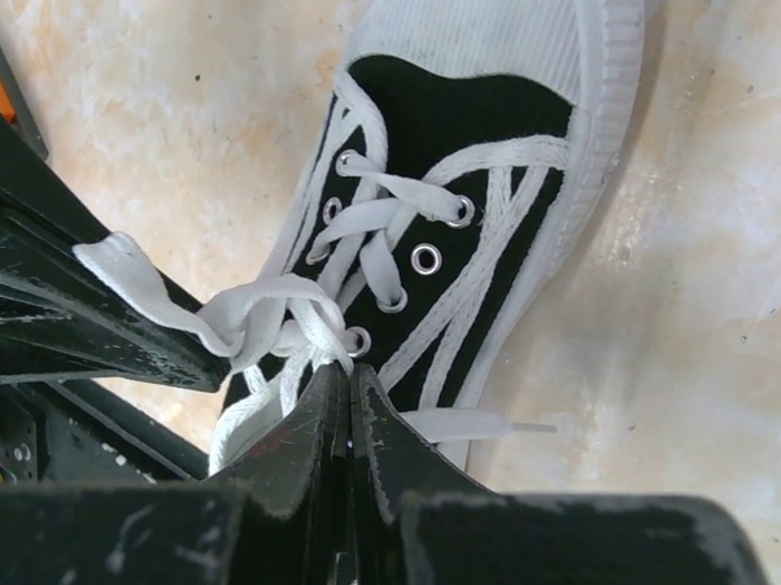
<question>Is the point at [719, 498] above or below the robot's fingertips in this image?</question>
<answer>below</answer>
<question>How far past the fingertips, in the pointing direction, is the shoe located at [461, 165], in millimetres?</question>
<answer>40 millimetres</answer>
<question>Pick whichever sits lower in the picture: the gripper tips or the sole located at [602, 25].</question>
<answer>the gripper tips</answer>
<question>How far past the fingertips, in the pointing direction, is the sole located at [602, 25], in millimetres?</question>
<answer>57 millimetres</answer>
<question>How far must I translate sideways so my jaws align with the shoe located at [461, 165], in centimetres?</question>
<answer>3.0 centimetres to the right</answer>
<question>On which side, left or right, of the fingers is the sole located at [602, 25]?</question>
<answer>right</answer>
